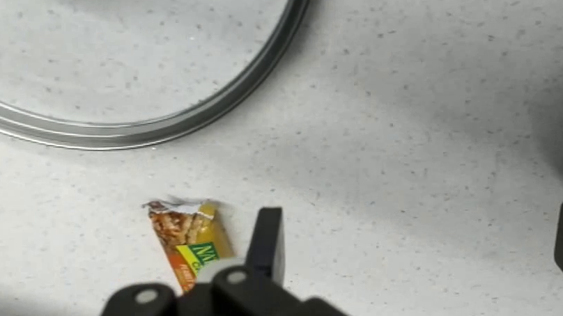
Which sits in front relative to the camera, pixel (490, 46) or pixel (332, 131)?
Pixel (490, 46).
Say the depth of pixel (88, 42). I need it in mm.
About 290 mm.
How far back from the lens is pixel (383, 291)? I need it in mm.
About 376 mm.
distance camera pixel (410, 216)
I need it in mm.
About 332 mm.
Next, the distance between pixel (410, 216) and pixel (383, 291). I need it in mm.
About 77 mm.
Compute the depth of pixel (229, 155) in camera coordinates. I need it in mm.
About 322 mm.
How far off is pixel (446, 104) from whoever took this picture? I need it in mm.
About 283 mm.
